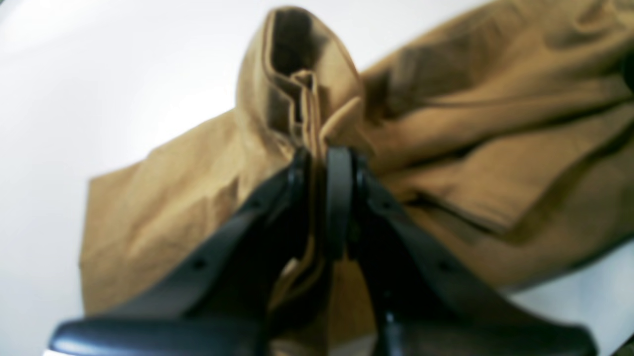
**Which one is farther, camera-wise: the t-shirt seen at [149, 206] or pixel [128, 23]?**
pixel [128, 23]

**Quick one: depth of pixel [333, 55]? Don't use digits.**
thirteen centimetres

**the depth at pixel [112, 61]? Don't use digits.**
twenty-five centimetres

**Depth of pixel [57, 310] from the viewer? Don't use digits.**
eighteen centimetres

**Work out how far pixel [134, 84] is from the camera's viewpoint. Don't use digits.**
twenty-three centimetres

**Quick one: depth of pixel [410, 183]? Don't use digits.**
fifteen centimetres

